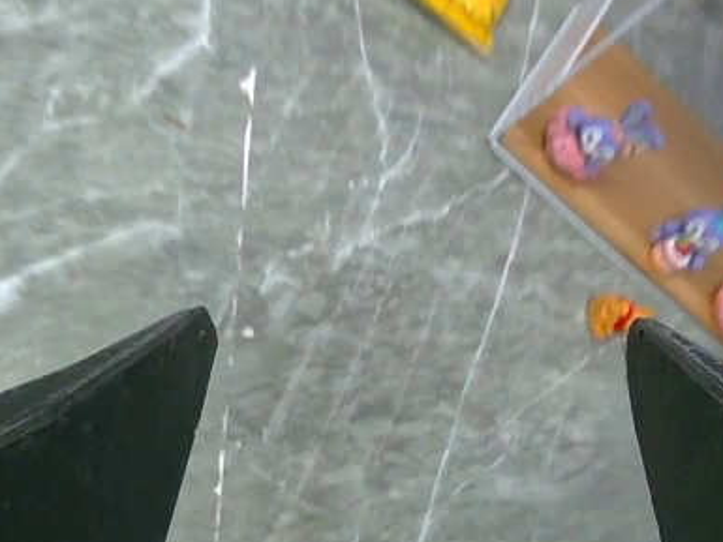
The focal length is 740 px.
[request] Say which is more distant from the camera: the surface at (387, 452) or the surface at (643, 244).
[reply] The surface at (643, 244)
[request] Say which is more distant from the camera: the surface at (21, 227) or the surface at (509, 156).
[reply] The surface at (509, 156)
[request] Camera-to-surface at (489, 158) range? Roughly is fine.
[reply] 539 mm
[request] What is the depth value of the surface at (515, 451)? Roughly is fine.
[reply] 469 mm
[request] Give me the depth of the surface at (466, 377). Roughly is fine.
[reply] 471 mm
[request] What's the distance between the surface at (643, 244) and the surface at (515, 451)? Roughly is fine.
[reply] 205 mm
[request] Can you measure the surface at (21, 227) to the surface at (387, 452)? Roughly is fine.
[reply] 231 mm
